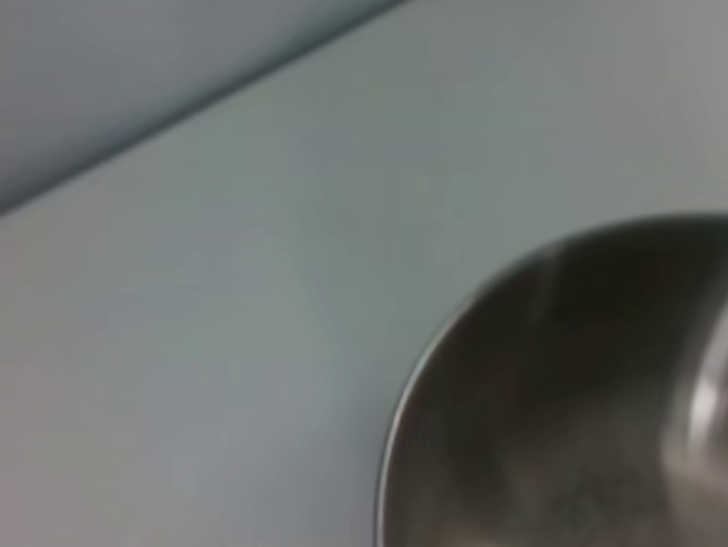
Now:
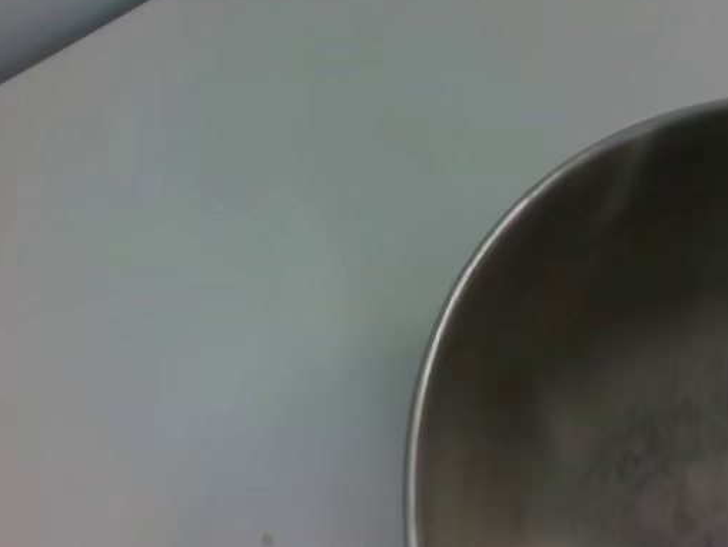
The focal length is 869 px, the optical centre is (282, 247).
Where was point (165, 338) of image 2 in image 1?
[187, 396]
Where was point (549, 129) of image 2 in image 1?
[522, 225]
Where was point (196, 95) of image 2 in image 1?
[220, 189]
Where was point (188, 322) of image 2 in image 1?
[207, 383]
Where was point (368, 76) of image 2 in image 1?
[367, 176]
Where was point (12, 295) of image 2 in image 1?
[58, 357]
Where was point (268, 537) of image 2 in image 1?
out of view
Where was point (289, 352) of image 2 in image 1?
[293, 411]
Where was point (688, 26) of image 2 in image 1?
[644, 140]
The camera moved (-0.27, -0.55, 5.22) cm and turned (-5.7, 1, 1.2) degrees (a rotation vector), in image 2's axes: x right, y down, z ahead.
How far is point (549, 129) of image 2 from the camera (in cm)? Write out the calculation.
In image 1: (522, 225)
Lens distortion: small
Corrected for the turn = (522, 225) rotated by (5.7, -1, -1.2) degrees = (506, 133)
Shift in x = 506 - 549 = -43 px
Pixels from centre = 506 - 282 = 224 px
Depth = (focal length * move right - pixels from centre * move ahead) / shift = (869 * (-0.27) - 224 * 5.22) / (-43) = (-234.63 - 1169.28) / (-43) = -1403.91 / (-43) = 32.6 cm
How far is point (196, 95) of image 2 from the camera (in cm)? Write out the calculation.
In image 1: (220, 189)
Lens distortion: small
Corrected for the turn = (220, 189) rotated by (5.7, -1, -1.2) degrees = (202, 103)
Shift in y = 103 - 95 = 8 px, too small to triangulate
Depth: about 34.5 cm
